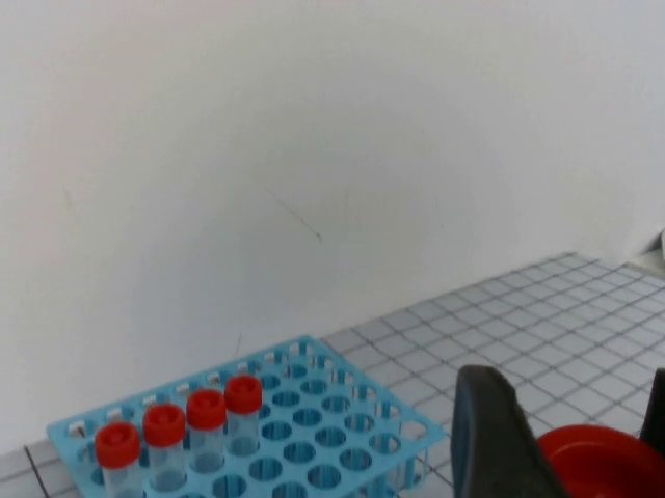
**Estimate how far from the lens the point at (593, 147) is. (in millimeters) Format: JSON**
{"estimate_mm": 1058}

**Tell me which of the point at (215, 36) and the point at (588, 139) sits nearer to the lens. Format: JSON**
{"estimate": "point at (215, 36)"}

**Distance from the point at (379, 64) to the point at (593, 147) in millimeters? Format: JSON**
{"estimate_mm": 514}

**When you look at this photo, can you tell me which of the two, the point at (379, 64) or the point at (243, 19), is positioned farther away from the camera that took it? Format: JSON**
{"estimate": "point at (379, 64)"}

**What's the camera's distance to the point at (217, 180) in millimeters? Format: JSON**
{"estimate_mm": 635}

